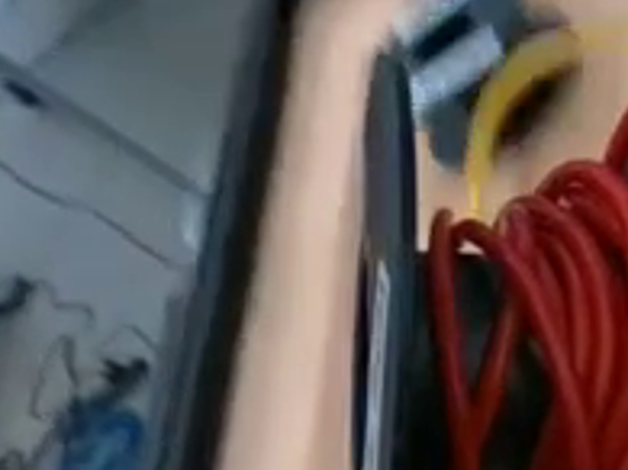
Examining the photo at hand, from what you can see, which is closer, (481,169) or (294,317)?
(481,169)

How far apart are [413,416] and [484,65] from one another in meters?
0.26

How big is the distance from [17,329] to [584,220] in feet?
8.40

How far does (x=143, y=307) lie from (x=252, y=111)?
1.67 meters

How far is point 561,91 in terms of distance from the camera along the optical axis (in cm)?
37.5

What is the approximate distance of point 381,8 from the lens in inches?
19.50

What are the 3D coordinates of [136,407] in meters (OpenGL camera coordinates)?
(-0.335, -0.327, -1.939)

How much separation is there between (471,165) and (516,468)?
0.26 m

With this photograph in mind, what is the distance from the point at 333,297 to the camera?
0.41m

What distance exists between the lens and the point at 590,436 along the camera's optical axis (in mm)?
106

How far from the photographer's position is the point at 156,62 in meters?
2.74

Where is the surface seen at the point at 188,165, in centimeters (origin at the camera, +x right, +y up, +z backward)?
(-27.5, 14.5, -230.0)

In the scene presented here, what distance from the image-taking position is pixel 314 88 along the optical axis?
503 mm

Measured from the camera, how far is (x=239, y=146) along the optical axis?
1.619 feet

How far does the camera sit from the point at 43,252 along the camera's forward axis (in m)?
2.66

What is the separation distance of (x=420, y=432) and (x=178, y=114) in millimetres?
2409

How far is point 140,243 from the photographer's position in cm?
228.3

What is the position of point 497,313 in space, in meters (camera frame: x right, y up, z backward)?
(0.020, -0.009, -0.113)

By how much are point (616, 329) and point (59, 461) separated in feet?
6.82
